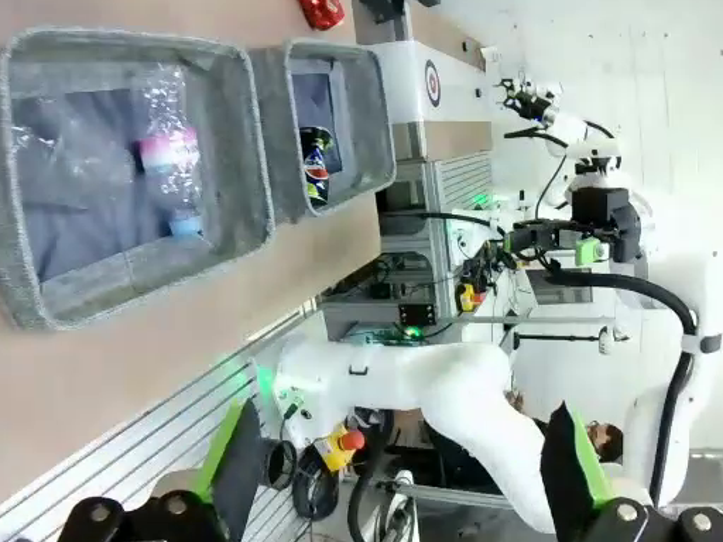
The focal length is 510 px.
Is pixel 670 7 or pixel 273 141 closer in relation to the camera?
pixel 273 141

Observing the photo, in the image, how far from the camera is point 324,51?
67.3cm

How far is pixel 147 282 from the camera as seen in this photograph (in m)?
0.464

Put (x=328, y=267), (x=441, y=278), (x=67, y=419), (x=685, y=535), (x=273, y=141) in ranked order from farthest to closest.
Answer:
(x=441, y=278) → (x=328, y=267) → (x=273, y=141) → (x=67, y=419) → (x=685, y=535)

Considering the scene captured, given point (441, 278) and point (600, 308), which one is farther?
point (600, 308)

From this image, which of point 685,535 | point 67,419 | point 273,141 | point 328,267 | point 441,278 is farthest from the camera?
point 441,278

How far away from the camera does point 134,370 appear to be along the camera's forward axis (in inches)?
18.48

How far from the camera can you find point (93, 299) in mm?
411

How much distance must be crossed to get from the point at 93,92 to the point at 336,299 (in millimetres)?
1846

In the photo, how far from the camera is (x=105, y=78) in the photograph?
1.375 ft

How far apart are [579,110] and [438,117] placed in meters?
1.578

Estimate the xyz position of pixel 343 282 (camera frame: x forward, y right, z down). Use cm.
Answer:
(233.4, -8.0, 5.4)

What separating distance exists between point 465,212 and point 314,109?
1.343 m

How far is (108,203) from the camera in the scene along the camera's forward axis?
436 millimetres

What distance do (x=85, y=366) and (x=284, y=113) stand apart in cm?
34.9

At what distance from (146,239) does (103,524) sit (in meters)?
0.431

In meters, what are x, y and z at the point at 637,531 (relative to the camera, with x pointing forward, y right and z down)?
(0.081, 0.054, 0.050)

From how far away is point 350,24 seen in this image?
87.6cm

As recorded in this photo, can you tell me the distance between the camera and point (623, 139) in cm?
286.1

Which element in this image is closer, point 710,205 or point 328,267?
point 328,267

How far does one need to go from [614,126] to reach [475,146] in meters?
1.194

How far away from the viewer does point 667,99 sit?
265.7 centimetres

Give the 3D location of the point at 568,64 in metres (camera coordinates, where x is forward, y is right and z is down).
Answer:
(2.883, 1.291, -1.320)
